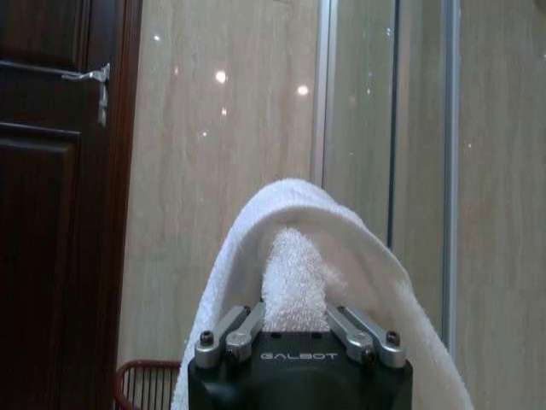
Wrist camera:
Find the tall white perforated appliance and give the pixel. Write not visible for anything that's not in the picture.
not visible
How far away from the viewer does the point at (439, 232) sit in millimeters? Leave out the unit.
363
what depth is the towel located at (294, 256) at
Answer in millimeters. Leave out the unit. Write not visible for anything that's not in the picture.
175
